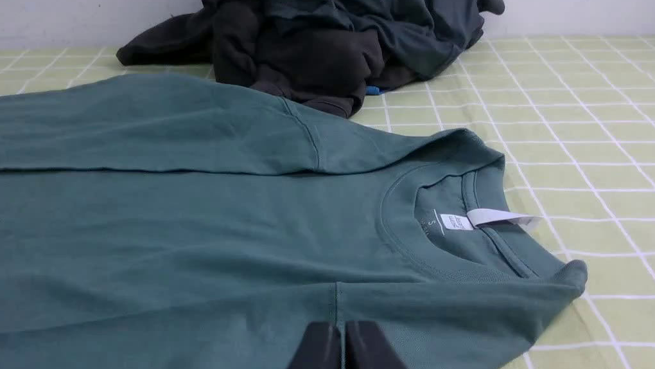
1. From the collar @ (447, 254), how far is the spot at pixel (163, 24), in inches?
That's roughly 19.1 inches.
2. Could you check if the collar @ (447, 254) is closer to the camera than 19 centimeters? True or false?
False.
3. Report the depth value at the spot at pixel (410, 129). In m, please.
It's 0.544 meters away.
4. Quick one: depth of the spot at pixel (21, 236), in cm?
39.2 centimeters.
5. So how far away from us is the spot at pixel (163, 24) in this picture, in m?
It's roughly 0.693 meters from the lens.
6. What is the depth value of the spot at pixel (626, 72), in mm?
I'd estimate 646 millimeters.
